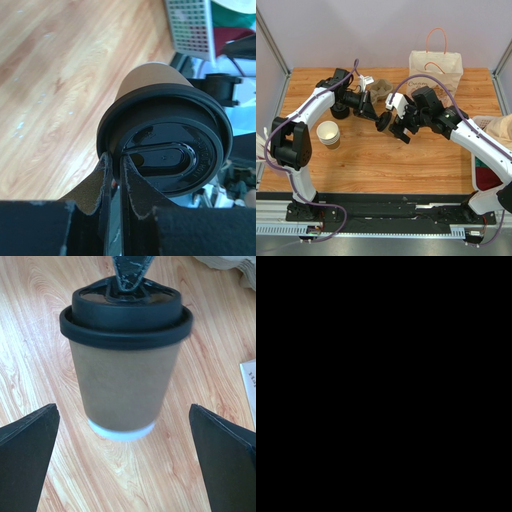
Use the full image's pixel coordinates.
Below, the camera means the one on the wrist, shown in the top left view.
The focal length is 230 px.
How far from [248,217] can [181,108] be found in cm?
10.5

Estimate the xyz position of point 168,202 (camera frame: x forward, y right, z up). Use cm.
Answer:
(7.4, 1.3, -2.4)

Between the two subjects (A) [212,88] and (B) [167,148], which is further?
(A) [212,88]

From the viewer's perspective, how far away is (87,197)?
0.254 ft

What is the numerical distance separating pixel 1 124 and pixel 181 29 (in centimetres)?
42.1

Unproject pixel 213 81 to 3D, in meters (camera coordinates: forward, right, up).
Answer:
(0.524, 0.189, 0.104)

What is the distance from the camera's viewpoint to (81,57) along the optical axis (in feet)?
1.099

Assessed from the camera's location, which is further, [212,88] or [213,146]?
[212,88]

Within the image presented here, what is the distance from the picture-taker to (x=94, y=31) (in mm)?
349

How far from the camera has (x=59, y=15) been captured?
0.968ft

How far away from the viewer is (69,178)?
35.2 cm

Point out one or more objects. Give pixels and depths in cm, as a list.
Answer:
- black sip lid (164, 139): 14.2 cm

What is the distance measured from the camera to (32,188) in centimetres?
29.9

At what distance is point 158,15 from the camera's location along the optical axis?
1.618 feet

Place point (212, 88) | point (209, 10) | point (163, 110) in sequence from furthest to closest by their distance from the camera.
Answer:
point (212, 88), point (209, 10), point (163, 110)

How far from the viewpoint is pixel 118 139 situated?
0.136 m

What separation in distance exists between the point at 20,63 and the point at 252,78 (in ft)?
1.499

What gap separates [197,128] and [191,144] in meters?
0.013
